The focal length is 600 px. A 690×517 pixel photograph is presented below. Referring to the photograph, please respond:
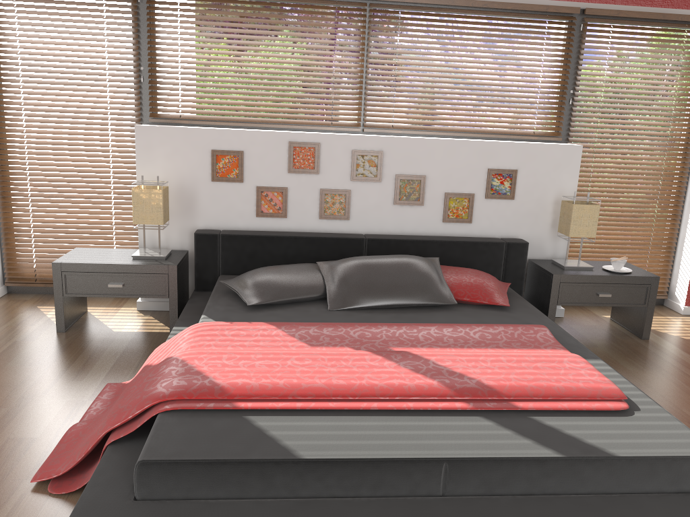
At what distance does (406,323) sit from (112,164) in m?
2.37

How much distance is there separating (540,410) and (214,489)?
1.17m

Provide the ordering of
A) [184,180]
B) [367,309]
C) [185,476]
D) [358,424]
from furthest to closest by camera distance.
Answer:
[184,180], [367,309], [358,424], [185,476]

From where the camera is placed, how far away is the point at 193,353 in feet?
7.84

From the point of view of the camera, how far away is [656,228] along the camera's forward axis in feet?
14.7

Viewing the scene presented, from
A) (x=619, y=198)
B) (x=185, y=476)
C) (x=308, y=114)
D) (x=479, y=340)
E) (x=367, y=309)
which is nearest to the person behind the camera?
(x=185, y=476)

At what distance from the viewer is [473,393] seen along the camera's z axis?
2178mm

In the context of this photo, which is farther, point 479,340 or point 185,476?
point 479,340

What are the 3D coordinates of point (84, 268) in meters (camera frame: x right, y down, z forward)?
(-1.50, 0.06, 3.43)

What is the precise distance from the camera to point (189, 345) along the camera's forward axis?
8.35 ft

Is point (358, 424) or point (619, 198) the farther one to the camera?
point (619, 198)

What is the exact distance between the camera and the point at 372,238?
150 inches

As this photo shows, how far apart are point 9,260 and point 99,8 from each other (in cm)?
179

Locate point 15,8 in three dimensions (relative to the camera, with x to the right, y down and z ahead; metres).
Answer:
(-2.09, -1.59, 3.79)

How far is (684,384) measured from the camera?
3195 millimetres

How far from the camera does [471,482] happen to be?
1839 millimetres

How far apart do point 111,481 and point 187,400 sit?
346mm

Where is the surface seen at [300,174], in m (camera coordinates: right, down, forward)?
(-0.28, -0.55, 3.86)

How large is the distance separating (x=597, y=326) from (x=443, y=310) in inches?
57.6

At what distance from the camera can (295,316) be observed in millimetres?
3045

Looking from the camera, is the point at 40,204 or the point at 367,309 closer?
the point at 367,309

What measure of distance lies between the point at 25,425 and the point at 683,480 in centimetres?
247

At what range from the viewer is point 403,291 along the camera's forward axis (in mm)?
3230
